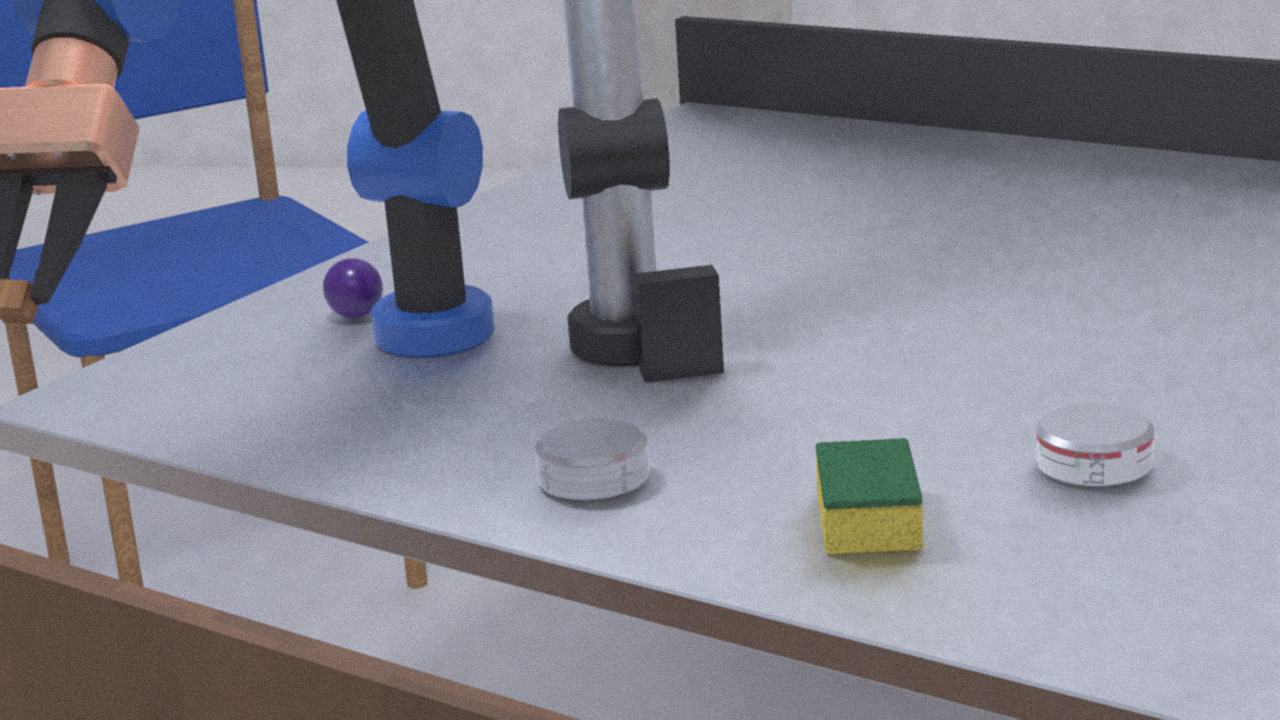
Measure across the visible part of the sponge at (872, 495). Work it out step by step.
Actual size ≈ 7.0 cm
Edges: (818, 498), (921, 493)
Size in the image = sqrt((921 - 818)^2 + (498 - 493)^2) = 103 px
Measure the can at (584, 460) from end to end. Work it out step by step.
Actual size ≈ 8.2 cm
Edges: (537, 465), (648, 455)
Size in the image = sqrt((648 - 537)^2 + (465 - 455)^2) = 111 px
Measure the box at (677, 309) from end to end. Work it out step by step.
Actual size ≈ 9.4 cm
Edges: (675, 269), (683, 377)
Size in the image = sqrt((683 - 675)^2 + (377 - 269)^2) = 108 px
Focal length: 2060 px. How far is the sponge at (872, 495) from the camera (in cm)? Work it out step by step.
Distance from the camera = focal length * actual size / size in the image = 2060 * 7.0 / 103 = 140.0 cm
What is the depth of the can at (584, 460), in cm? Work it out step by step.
Distance from the camera = focal length * actual size / size in the image = 2060 * 8.2 / 111 = 152.2 cm
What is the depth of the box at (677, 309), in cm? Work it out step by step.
Distance from the camera = focal length * actual size / size in the image = 2060 * 9.4 / 108 = 179.3 cm
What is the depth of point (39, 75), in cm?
142.1
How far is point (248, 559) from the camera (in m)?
2.90
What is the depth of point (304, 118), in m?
4.78
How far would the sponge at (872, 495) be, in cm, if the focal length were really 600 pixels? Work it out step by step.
Distance from the camera = focal length * actual size / size in the image = 600 * 7.0 / 103 = 40.8 cm
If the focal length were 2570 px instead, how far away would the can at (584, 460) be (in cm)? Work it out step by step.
Distance from the camera = focal length * actual size / size in the image = 2570 * 8.2 / 111 = 189.9 cm
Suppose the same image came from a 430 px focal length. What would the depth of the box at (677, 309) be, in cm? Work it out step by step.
Distance from the camera = focal length * actual size / size in the image = 430 * 9.4 / 108 = 37.4 cm
